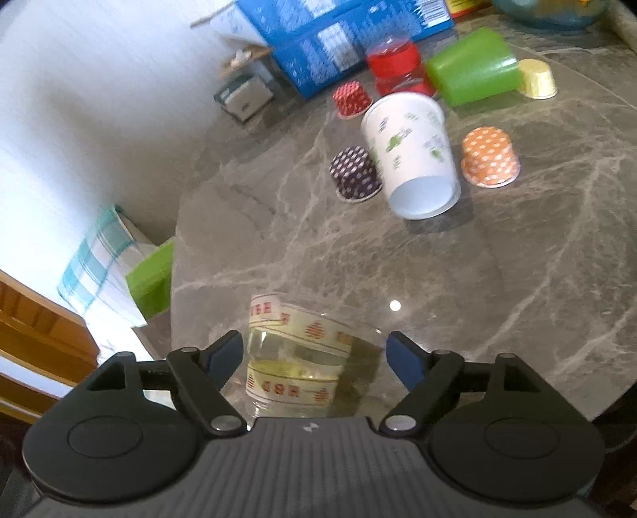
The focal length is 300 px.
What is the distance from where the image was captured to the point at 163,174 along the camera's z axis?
688 mm

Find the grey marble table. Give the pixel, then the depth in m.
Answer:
(477,279), 0.173 m

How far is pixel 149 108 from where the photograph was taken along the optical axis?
0.549 m

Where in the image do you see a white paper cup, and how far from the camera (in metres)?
(414, 159), 0.176 metres

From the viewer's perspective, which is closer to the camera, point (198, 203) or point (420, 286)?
point (420, 286)

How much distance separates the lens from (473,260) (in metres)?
0.180

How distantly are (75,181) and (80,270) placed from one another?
276 mm

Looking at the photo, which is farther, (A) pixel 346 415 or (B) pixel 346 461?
(A) pixel 346 415

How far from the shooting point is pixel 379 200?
0.812 feet

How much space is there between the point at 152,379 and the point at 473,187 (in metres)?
0.235

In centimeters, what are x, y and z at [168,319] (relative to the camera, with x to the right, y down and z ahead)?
(-25.9, 9.2, 46.7)

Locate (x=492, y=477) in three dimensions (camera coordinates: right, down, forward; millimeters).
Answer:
(31, 37, 35)

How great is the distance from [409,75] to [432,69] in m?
0.035

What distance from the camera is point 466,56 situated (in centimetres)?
19.8

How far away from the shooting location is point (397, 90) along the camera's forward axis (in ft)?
0.887

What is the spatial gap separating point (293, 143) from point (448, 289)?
0.289 metres

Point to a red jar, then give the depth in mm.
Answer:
[394, 66], 249 mm

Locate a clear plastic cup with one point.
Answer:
(296, 355)

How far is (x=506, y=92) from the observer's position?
223 mm

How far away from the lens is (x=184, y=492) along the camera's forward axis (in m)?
0.034

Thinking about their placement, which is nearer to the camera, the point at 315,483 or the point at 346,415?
the point at 315,483

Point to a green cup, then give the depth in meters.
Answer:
(473, 74), 0.203 meters
